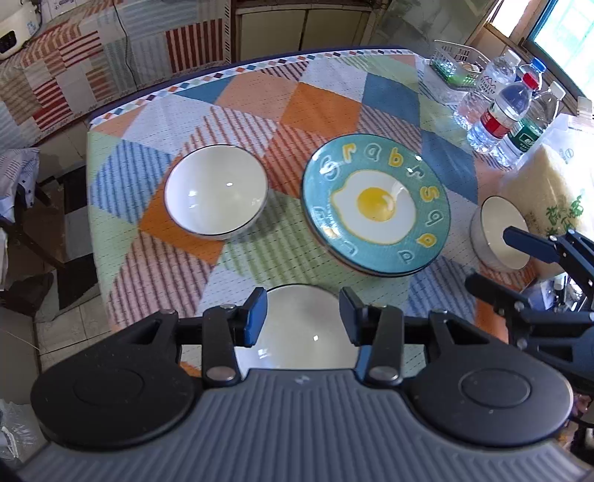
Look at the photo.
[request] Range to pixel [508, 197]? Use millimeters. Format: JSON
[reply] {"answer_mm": 390}
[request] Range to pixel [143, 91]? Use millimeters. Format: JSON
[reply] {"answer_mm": 425}
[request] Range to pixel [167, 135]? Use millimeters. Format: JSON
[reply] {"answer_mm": 387}
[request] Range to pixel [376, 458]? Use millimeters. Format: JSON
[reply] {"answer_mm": 35}
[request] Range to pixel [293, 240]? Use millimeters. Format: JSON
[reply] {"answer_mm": 343}
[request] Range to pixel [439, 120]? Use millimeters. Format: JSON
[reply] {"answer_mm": 485}
